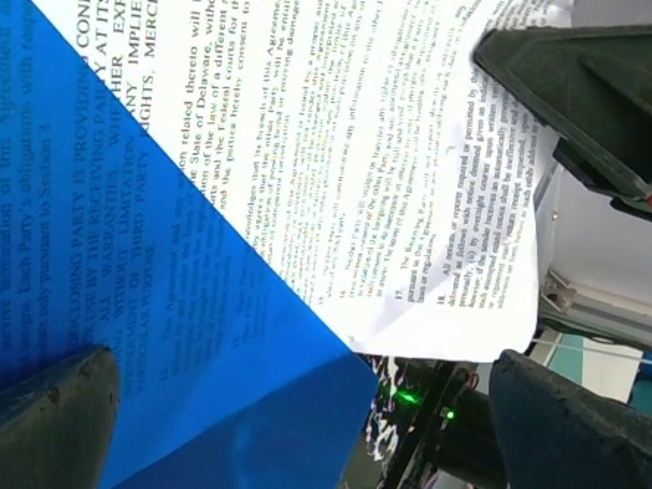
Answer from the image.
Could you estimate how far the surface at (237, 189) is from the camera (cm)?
I'd say 18 centimetres.
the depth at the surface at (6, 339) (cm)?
12 centimetres or so.
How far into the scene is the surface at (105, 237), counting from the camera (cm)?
Somewhere near 14 centimetres.
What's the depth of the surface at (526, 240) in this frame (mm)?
Around 272 millimetres.
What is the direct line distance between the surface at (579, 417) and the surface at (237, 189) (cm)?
I'd say 11 centimetres.
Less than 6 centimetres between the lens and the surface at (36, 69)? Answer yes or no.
no
